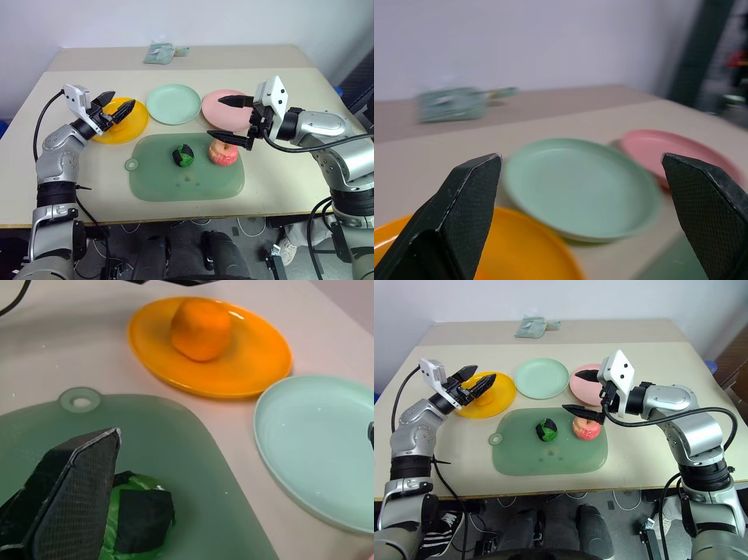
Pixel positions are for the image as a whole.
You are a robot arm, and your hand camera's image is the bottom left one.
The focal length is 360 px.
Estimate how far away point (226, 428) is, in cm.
35.2
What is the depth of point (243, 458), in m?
0.329
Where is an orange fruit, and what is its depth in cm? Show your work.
Pixel: (203, 330)
Edges: (201, 298), (201, 361)
Apparent size = 361 - 298 = 63 px
Actual size ≈ 7.2 cm
Distance from the camera = focal length * actual size / apparent size = 360 * 7.2 / 63 = 41.1 cm
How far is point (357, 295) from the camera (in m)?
0.663
